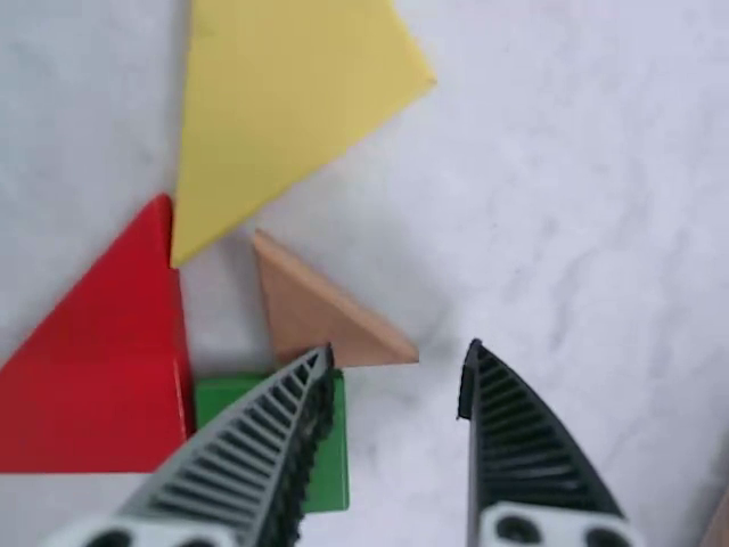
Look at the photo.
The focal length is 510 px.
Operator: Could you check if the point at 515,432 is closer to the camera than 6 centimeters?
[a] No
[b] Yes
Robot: a
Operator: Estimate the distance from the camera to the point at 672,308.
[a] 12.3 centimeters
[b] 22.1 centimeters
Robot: a
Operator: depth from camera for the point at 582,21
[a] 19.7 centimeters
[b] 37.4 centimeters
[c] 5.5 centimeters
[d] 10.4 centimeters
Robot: d
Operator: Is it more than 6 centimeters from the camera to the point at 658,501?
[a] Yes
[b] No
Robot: a
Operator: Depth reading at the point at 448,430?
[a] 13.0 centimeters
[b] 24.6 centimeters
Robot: a
